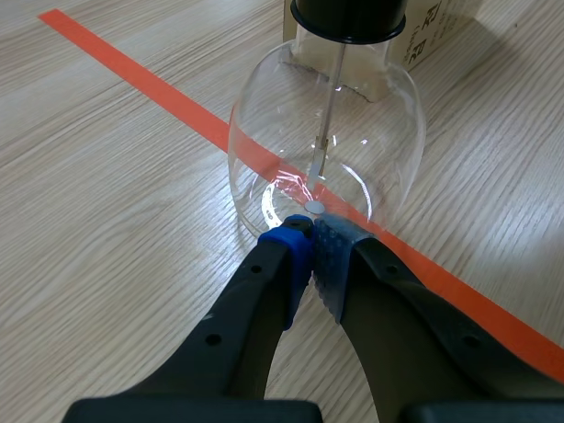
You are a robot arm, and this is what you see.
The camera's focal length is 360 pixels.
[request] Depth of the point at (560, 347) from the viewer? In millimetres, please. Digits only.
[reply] 176
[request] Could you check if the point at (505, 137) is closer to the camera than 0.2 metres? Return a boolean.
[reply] False
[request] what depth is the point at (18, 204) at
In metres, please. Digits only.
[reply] 0.213
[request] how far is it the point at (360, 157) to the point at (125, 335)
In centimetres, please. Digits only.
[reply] 13.8
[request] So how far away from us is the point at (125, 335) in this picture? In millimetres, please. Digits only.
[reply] 174
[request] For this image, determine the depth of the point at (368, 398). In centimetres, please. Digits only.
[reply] 16.1
